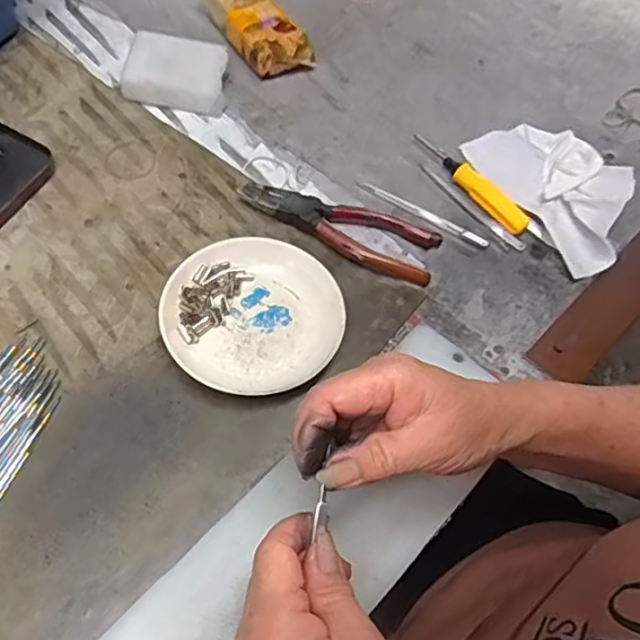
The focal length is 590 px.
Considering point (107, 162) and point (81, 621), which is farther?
point (107, 162)

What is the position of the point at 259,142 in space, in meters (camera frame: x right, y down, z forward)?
(-0.052, -0.139, 0.498)

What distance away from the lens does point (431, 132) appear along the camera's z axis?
1.731ft

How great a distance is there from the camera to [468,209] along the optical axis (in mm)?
490

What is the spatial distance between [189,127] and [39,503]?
32.4cm

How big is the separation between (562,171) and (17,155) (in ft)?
1.36

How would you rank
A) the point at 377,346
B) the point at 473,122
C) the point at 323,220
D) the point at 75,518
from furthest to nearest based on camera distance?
1. the point at 473,122
2. the point at 323,220
3. the point at 377,346
4. the point at 75,518

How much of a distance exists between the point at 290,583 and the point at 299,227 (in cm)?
27.9

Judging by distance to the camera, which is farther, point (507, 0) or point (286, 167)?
point (507, 0)

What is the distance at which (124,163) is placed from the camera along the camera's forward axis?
0.47 metres

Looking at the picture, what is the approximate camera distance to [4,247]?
1.338 feet

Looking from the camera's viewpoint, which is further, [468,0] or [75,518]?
[468,0]

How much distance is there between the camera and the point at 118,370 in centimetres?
37.2

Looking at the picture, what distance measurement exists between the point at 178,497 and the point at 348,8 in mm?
488

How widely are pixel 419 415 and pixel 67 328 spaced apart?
244mm

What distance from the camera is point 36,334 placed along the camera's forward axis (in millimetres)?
374

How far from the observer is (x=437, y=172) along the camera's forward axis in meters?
0.51

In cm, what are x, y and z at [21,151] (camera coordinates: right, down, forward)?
(-23.0, -12.9, 44.7)

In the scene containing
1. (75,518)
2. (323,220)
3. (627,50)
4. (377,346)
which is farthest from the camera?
(627,50)

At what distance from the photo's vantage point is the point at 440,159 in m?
0.51

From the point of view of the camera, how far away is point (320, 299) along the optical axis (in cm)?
40.8

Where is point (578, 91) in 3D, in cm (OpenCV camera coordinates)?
(21.4, -18.9, 57.7)

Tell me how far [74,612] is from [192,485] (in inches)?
3.82
